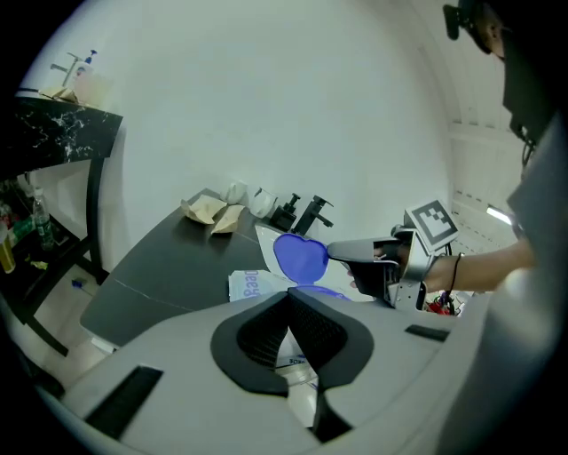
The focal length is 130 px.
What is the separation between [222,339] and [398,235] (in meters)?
0.222

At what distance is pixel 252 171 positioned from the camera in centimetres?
44.2

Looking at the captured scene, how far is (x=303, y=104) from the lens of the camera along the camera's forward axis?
15.27 inches

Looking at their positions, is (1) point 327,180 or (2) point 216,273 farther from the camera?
(1) point 327,180

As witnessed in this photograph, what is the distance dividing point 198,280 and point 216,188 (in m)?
0.383

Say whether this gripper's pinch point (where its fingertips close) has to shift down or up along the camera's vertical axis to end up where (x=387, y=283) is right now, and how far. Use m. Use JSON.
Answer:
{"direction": "down", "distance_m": 0.026}

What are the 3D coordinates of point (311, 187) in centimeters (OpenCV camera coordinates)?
(10.8, -16.5, 54.0)

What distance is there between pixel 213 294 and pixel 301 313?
0.092 m

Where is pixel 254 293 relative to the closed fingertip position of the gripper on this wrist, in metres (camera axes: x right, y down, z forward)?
(-0.039, 0.013, 0.013)

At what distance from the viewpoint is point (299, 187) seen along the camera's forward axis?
1.723 ft

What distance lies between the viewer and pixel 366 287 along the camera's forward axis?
0.566 ft

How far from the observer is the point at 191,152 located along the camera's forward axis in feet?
1.136

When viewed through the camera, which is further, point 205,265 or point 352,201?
point 352,201

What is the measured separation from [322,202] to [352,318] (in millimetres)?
489

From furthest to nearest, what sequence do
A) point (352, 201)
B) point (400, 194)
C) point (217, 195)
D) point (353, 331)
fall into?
1. point (400, 194)
2. point (352, 201)
3. point (217, 195)
4. point (353, 331)

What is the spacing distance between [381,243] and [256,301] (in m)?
0.173

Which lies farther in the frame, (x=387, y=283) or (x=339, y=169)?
(x=339, y=169)

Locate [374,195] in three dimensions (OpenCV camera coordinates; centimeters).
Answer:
(52.1, -18.0, 69.1)

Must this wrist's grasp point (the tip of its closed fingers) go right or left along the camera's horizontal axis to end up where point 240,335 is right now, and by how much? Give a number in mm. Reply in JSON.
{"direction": "left", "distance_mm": 29}

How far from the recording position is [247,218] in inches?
15.50

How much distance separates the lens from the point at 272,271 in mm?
220

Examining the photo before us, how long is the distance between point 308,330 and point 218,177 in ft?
1.558

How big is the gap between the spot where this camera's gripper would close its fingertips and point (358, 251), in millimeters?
113

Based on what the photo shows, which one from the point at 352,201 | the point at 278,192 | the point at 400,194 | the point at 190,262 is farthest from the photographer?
the point at 400,194

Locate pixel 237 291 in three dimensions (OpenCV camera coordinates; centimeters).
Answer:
(-4.9, 6.6, 12.5)

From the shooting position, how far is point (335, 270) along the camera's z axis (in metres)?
0.546

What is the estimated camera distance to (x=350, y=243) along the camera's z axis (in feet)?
0.605
